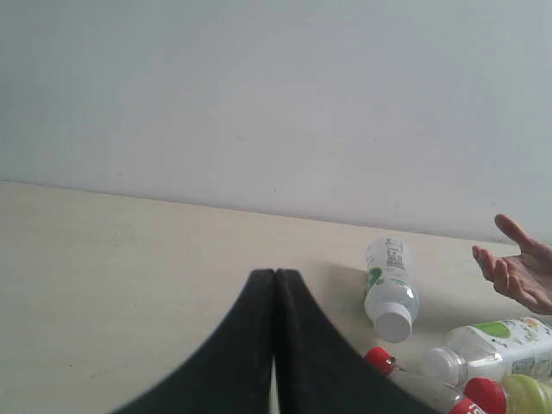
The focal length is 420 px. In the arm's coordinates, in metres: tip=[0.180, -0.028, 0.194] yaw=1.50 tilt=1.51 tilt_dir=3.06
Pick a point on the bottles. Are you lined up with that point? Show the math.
Bottles: pixel (390, 289)
Spot straight below the gripper: below the picture
Gap right in the picture ≈ 0.171 m
Gap up in the picture ≈ 0.287 m
Picture right, in the arm's axes = (cos(yaw), sin(yaw)) = (cos(1.50), sin(1.50)) = (0.071, 0.997)
Picture up, in the arm's axes = (-sin(yaw), cos(yaw)) = (-0.997, 0.071)
Move = gap right · picture right + gap up · picture up = 0.171 · (0.071, 0.997) + 0.287 · (-0.997, 0.071) = (-0.274, 0.191) m
New position = tip + move = (0.180, -0.028) + (-0.274, 0.191) = (-0.094, 0.163) m
Distance to move = √((-0.274)² + 0.191²) = 0.334 m
Lined up (within 0.02 m)? 0.334 ≥ 0.02, so no
